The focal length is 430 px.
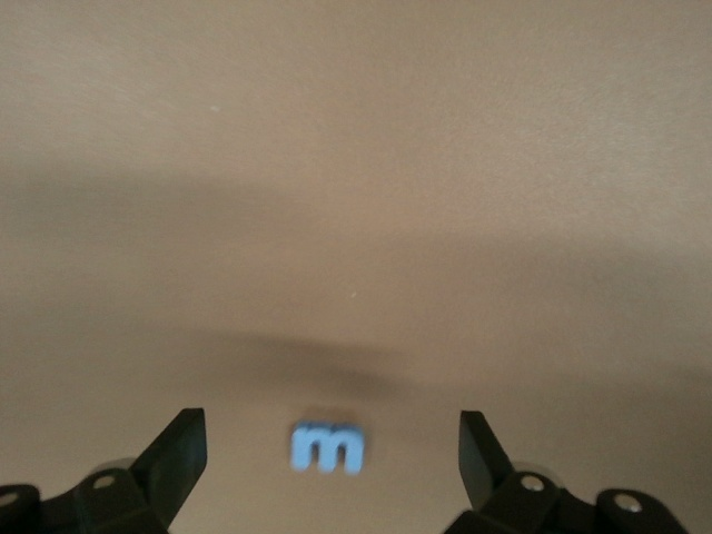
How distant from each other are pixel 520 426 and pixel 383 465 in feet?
0.24

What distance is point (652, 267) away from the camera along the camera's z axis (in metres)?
0.20

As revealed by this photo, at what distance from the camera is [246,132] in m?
0.19

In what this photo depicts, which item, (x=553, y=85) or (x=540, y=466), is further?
(x=540, y=466)

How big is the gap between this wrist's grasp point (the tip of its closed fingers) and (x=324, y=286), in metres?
0.07

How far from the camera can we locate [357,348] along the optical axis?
0.21 m

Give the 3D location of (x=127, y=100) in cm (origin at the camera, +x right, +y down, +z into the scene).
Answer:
(-10.4, -7.6, 19.1)

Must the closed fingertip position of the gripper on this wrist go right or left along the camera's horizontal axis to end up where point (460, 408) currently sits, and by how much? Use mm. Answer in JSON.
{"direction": "right", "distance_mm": 62}

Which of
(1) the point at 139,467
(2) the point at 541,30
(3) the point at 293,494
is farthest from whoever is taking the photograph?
(3) the point at 293,494

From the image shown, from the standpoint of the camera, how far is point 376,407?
0.725 ft

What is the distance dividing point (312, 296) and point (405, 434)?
3.46 inches

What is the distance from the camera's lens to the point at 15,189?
0.657ft

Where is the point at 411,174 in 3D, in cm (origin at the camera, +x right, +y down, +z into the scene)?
(2.3, -4.4, 19.6)

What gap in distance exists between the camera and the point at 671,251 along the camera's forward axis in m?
0.20

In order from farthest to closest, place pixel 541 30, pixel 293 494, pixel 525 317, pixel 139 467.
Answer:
pixel 293 494
pixel 525 317
pixel 541 30
pixel 139 467

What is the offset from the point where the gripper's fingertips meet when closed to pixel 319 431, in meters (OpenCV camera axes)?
(-0.010, 0.019, 0.055)

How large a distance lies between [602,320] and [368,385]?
0.391ft

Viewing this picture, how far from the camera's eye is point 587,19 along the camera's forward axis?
0.18 m

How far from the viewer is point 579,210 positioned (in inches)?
7.80

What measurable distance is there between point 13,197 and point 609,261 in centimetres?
28.2

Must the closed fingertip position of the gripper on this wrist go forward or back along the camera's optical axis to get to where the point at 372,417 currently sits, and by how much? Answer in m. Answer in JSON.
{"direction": "forward", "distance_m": 0.058}

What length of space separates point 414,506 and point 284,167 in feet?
0.62

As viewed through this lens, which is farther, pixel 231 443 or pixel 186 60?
pixel 231 443

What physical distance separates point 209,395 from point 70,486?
0.10 m

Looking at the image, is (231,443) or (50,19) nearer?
(50,19)

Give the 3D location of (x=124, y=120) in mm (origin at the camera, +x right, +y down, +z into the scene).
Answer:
(-106, -68, 193)

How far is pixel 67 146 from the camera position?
0.641ft
